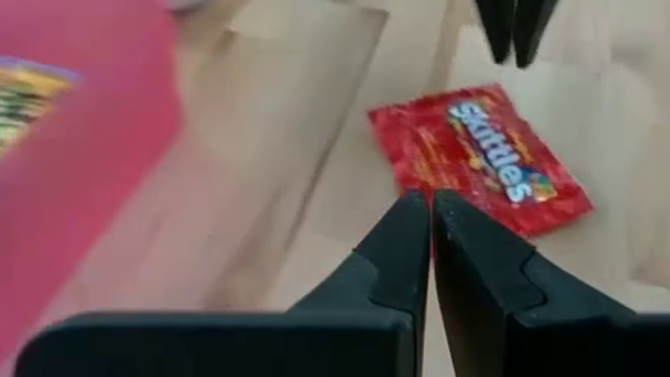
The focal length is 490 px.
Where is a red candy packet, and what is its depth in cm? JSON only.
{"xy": [461, 143], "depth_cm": 22.4}
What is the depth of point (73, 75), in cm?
24.8
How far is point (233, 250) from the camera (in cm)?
19.5
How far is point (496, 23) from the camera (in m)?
0.217
